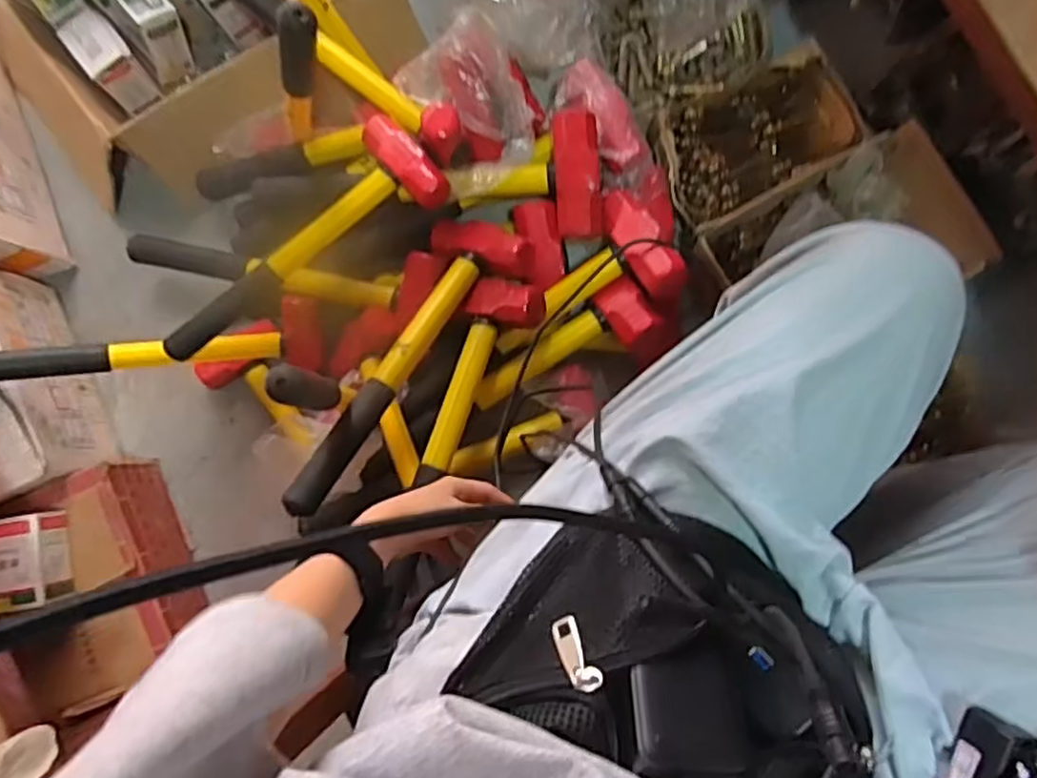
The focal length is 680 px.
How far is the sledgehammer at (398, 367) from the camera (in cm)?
71.2
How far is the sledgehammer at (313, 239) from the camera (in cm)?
71.5
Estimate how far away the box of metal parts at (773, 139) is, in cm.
83.4
